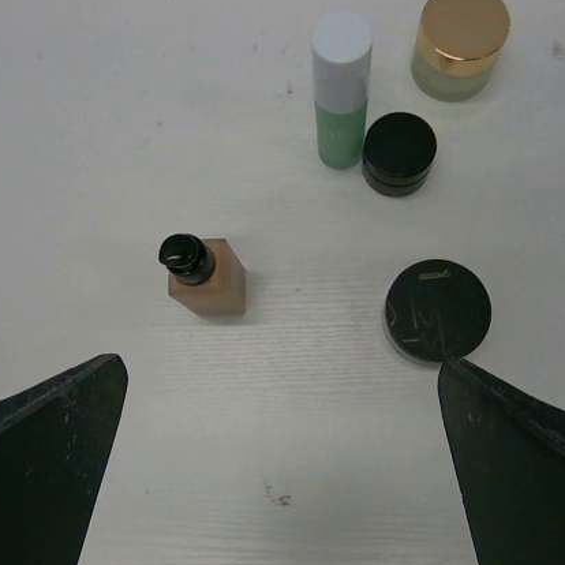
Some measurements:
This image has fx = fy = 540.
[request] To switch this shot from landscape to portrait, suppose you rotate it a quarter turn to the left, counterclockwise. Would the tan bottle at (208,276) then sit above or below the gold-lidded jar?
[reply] below
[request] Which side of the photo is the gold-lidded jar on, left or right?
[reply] right
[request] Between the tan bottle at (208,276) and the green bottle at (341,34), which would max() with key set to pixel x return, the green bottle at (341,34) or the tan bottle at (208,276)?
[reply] the green bottle
